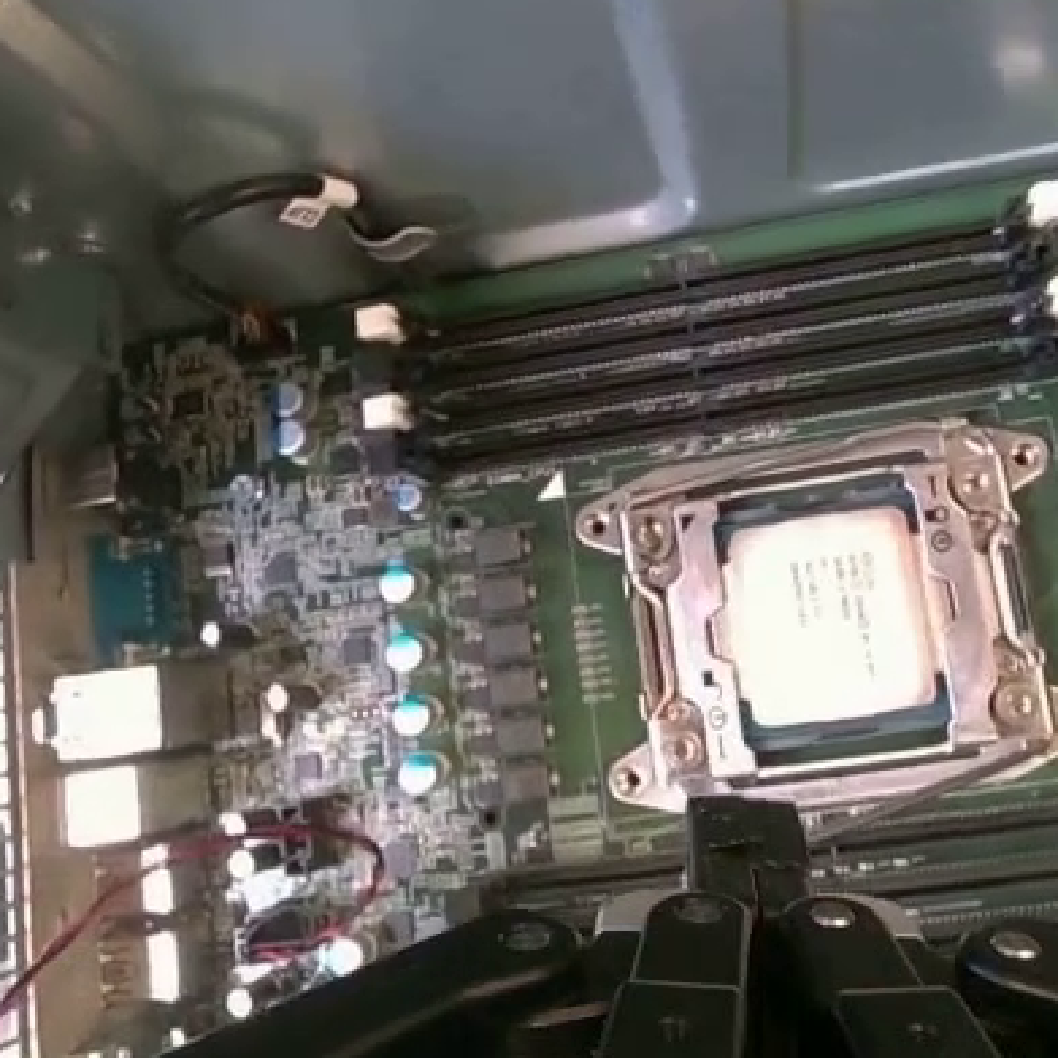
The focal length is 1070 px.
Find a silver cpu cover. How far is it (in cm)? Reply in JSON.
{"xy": [815, 621], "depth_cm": 22.2}
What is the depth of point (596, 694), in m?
0.233
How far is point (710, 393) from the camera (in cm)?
23.9
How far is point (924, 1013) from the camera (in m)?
0.092
